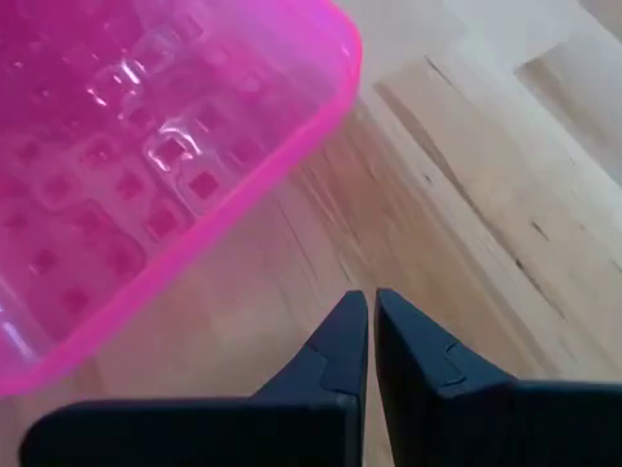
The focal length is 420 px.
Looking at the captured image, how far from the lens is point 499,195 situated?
0.140 m

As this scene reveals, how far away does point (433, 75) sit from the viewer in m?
0.159

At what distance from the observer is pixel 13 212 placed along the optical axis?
13.7 centimetres

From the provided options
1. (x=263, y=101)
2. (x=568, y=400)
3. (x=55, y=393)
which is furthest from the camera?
(x=263, y=101)

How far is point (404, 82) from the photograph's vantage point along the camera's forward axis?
15.9cm

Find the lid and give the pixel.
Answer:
[99,169]

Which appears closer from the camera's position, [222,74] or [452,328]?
[452,328]

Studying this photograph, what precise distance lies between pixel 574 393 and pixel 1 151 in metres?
0.171

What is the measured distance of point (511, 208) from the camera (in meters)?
0.138

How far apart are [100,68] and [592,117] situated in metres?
0.178

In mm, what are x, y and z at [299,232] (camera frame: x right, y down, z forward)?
(-4, 0, 140)

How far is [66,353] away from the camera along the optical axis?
12.4 cm

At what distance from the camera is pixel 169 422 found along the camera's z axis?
0.117ft

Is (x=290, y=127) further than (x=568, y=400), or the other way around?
(x=290, y=127)

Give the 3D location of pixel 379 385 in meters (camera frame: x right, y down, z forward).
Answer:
(0.015, 0.033, 0.092)

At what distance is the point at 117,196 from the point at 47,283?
0.033m

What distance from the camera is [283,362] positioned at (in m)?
0.126

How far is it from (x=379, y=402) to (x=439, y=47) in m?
0.133
